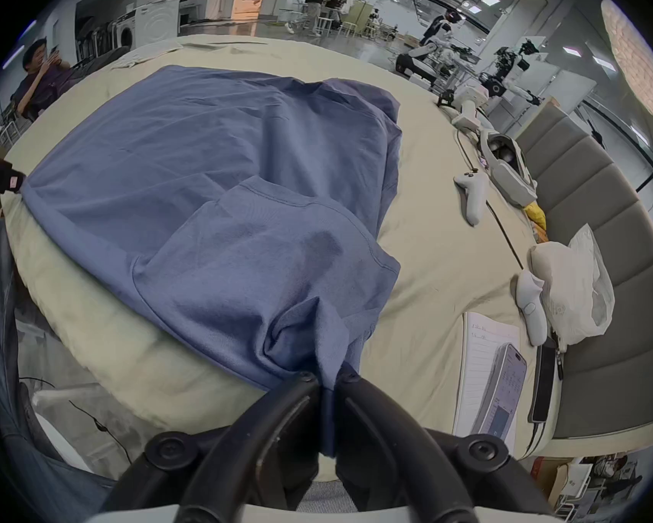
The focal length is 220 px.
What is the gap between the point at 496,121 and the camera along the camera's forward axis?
231.2 centimetres

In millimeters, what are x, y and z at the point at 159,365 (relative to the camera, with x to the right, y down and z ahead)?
(-131, 80, 125)

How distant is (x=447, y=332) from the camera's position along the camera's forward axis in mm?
204

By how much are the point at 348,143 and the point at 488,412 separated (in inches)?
15.41

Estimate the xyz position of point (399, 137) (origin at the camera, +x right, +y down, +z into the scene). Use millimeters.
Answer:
(120, -207, 311)

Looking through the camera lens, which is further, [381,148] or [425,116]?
[425,116]

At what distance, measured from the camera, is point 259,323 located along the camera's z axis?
4.98 inches

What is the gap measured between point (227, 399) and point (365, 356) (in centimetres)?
11.8

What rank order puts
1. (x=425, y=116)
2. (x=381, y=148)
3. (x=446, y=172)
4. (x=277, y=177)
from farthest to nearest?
(x=425, y=116) > (x=446, y=172) > (x=381, y=148) > (x=277, y=177)

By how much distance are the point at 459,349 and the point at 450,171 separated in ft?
1.078

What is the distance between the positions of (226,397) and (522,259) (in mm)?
522

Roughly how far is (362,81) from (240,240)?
60.0 cm

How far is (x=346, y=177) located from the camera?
0.794 ft

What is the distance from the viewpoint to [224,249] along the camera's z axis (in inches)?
5.89

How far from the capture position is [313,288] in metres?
0.147

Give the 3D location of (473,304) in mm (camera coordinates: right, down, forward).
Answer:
(186, 54, 232)

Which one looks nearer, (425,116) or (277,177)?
(277,177)

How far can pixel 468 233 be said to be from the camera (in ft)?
0.950

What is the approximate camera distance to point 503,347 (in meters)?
0.214

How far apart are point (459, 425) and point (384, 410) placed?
0.200 meters

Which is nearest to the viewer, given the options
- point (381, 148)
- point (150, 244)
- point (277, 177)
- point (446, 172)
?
point (150, 244)

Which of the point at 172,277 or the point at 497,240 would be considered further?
the point at 497,240

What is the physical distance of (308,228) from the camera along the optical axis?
163mm
